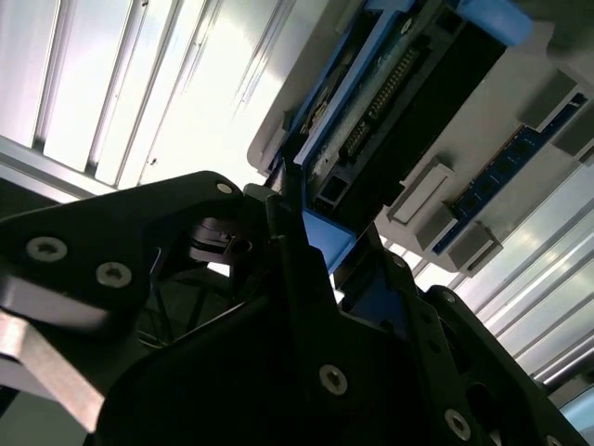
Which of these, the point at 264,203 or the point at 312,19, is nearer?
the point at 264,203

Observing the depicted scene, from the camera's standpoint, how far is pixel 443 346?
3.52 inches

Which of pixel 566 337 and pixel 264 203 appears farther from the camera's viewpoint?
pixel 566 337

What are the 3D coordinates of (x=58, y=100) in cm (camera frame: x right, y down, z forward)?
(-16.8, -8.4, 25.7)

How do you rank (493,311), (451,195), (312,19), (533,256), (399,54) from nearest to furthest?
(399,54) → (312,19) → (451,195) → (533,256) → (493,311)

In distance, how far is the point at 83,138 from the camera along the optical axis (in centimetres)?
27.1

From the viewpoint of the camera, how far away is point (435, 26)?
108mm

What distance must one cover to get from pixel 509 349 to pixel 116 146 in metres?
0.414

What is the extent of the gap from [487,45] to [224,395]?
114 mm

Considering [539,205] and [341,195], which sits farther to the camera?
[539,205]

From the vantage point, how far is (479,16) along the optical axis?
3.95 inches

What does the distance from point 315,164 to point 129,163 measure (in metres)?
0.190

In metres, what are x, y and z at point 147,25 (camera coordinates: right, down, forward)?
(-0.095, -0.124, 0.232)

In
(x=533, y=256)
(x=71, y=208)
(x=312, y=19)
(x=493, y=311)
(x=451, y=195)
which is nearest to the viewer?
(x=71, y=208)

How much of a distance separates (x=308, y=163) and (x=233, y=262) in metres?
0.063

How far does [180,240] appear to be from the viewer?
4.11 inches

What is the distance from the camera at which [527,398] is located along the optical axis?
0.089m

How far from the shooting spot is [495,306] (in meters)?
0.346

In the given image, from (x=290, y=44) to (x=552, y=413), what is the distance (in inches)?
8.95

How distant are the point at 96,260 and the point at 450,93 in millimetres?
107

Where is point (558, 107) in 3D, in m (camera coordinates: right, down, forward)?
(0.163, -0.070, 0.225)

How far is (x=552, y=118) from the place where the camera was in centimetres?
22.8

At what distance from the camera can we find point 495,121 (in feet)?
0.817
